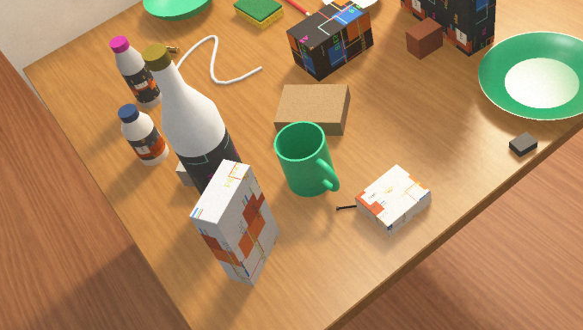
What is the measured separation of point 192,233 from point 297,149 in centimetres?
20.2

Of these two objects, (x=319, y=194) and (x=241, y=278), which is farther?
(x=319, y=194)

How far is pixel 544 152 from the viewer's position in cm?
86.0

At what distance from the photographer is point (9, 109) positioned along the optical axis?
2.29 metres

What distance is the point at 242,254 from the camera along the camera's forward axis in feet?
2.54

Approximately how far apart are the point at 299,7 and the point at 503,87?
1.443 ft

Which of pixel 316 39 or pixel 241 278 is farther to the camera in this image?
pixel 316 39

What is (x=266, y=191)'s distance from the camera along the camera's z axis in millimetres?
921

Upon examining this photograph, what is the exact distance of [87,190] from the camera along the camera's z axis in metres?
1.94

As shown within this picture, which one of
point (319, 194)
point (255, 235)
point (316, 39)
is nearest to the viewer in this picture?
point (255, 235)

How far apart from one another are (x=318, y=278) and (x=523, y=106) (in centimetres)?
41.1

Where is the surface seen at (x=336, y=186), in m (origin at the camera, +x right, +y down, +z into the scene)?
(0.063, 0.030, 0.838)

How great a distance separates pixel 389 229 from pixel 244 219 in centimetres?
20.1

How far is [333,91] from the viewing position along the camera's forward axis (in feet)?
3.20

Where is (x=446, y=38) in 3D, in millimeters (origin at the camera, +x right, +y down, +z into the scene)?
(272, -222, 1030)

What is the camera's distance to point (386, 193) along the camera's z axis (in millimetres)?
834

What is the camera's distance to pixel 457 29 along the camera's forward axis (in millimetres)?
982
